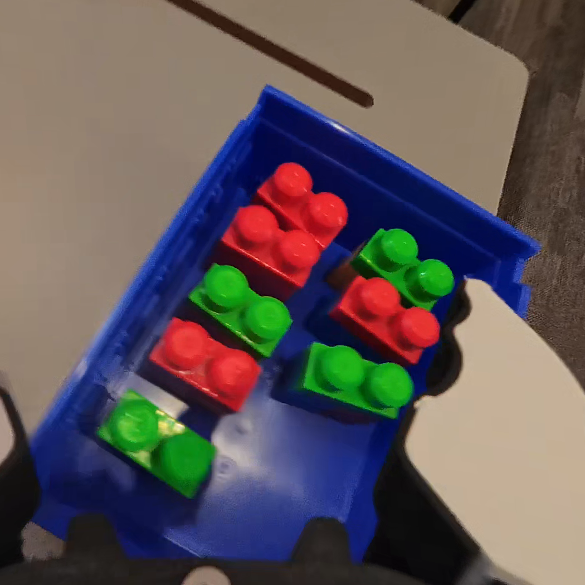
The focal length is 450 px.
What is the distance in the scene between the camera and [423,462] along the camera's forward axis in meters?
0.07

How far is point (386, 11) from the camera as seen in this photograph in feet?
1.70

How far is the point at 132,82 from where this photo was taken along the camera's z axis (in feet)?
1.24

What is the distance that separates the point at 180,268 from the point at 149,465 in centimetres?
13.3

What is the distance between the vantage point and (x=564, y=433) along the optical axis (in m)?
0.08

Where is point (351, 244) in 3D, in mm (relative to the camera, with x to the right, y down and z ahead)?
(44, -40, 393)

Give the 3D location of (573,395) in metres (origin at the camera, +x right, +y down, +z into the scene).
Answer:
(0.048, 0.018, 0.092)

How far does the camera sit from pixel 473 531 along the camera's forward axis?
0.07 metres

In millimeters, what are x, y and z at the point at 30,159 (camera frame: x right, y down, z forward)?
(-210, -106, 323)

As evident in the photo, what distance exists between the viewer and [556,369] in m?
0.10

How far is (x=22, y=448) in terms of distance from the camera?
0.06m

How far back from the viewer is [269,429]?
1.078 feet

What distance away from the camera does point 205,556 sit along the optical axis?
0.29 meters
